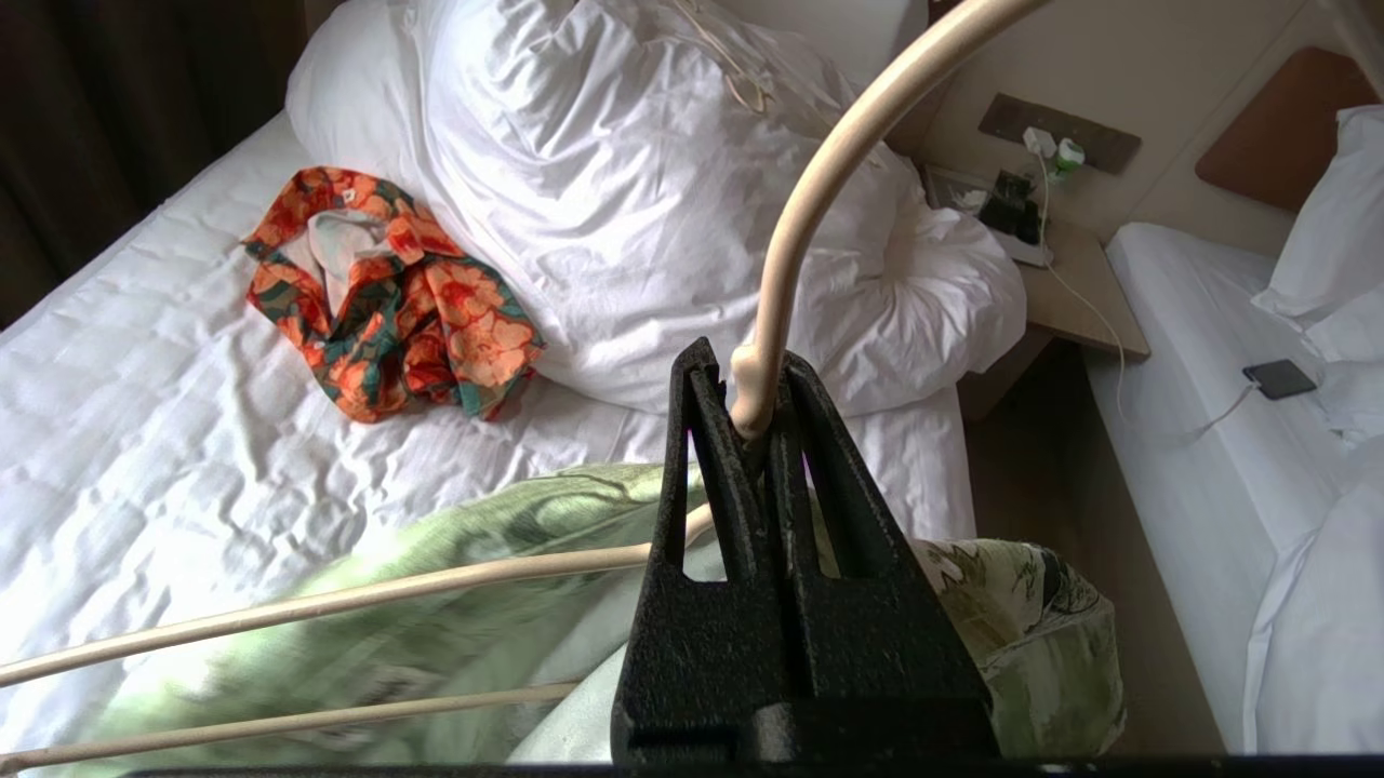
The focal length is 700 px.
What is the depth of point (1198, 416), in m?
1.223
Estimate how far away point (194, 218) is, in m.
0.927
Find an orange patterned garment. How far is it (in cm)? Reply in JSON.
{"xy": [401, 317], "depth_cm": 77.2}
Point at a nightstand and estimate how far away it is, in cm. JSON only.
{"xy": [1064, 320], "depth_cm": 139.8}
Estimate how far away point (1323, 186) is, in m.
1.381
